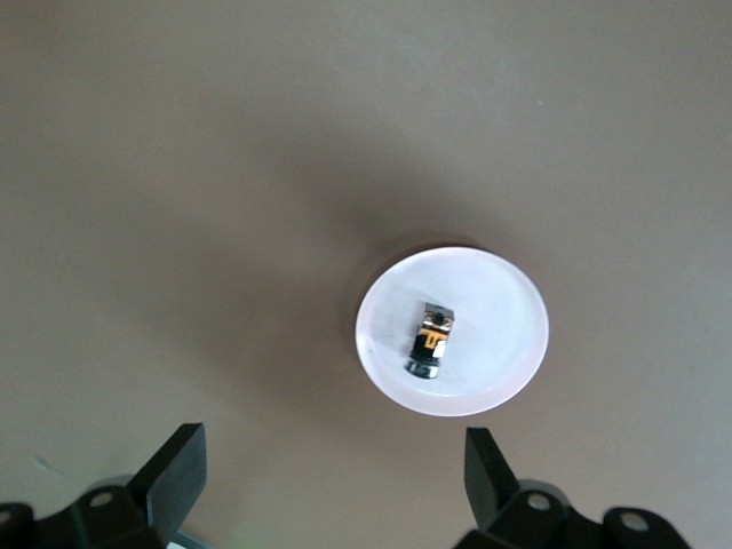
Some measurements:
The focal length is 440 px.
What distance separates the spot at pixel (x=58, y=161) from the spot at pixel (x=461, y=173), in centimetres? 39 cm.
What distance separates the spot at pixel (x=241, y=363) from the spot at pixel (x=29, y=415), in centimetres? 30 cm.
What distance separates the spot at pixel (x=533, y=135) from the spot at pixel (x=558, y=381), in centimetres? 25 cm.
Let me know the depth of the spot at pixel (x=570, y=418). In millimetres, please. 476 mm.
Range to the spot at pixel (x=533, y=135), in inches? 15 in.
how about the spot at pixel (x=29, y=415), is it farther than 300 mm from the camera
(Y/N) Y.
